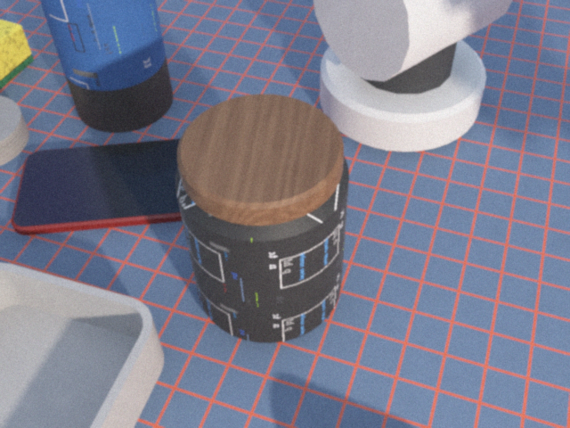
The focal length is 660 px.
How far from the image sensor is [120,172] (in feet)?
1.504

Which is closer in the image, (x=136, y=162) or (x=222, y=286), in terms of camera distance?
(x=222, y=286)

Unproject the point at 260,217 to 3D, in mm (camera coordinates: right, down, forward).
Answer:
(-11, 1, 294)

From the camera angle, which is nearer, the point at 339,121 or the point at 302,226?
the point at 302,226

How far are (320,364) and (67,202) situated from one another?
0.202m

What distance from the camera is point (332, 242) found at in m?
0.330

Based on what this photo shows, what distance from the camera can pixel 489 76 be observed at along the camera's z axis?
1.751 feet

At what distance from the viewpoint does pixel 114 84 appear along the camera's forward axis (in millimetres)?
465

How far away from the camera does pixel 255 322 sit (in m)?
0.354

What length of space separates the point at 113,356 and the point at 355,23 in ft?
0.837

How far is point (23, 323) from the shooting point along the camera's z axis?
0.385 m

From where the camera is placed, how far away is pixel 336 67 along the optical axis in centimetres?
48.8

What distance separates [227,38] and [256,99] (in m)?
0.260

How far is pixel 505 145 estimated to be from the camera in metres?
0.480

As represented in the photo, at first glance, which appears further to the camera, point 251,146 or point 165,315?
point 165,315

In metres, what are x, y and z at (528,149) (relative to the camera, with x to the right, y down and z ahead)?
(0.176, -0.047, 0.477)

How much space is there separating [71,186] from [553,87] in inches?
14.74
